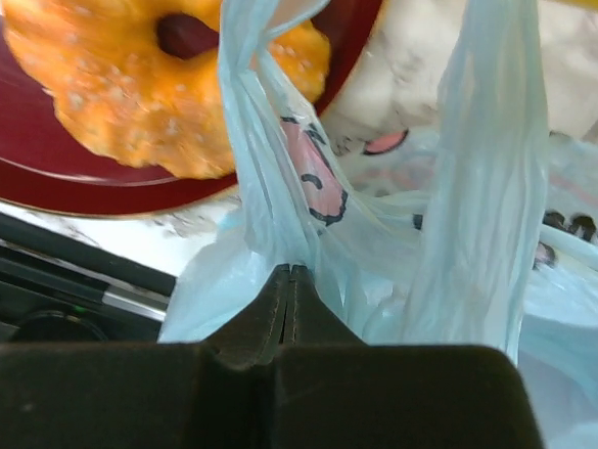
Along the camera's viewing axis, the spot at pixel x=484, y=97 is 165 mm out.
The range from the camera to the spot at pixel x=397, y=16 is 206 mm.
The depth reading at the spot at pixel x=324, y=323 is 89 mm.
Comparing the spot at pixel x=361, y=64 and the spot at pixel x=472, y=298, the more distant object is the spot at pixel x=361, y=64.
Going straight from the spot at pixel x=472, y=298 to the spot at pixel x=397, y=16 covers 147 mm.
